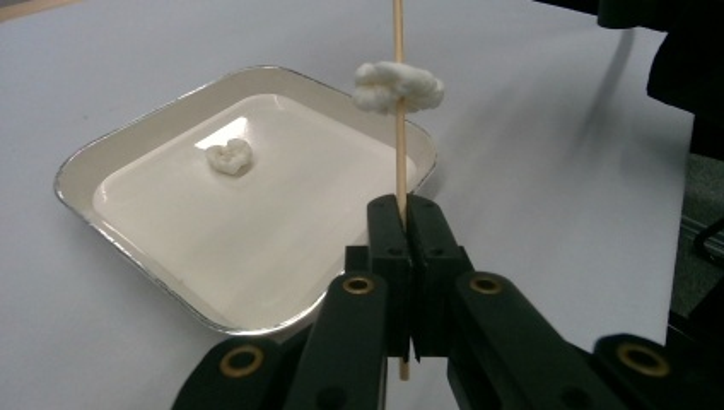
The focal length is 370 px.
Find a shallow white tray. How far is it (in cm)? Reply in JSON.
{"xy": [238, 240], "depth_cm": 17.6}
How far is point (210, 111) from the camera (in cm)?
23.6
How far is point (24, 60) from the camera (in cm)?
27.2
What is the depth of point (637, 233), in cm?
19.6
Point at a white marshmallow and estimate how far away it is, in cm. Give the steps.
Position in the image: (229, 158)
Endpoints: (210, 164), (249, 150)
Size in pixels = √((249 - 210)² + (164 - 150)²) = 41 px
Actual size ≈ 2.2 cm
Distance = focal length · actual size / size in pixels = 370 · 2.2 / 41 = 19.9 cm
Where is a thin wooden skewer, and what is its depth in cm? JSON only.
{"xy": [403, 212], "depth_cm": 10.3}
